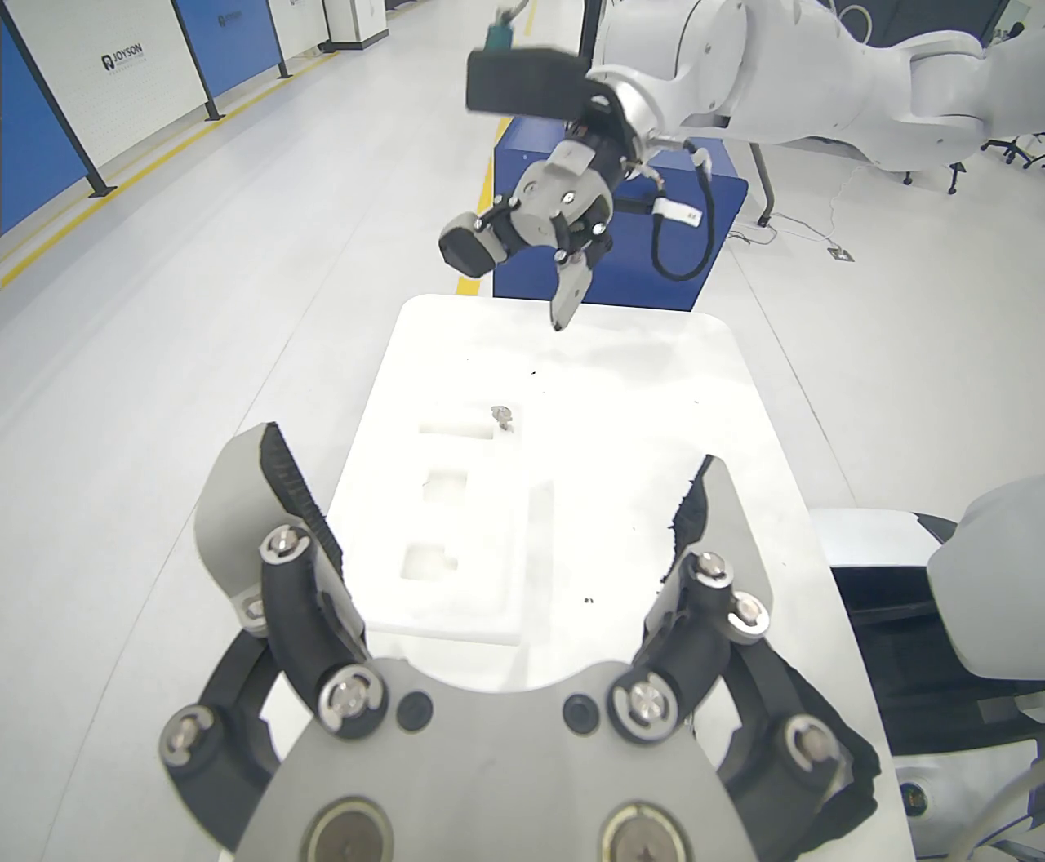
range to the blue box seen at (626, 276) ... 73 centimetres
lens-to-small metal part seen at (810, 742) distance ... 6 centimetres
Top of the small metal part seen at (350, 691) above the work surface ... 36 centimetres
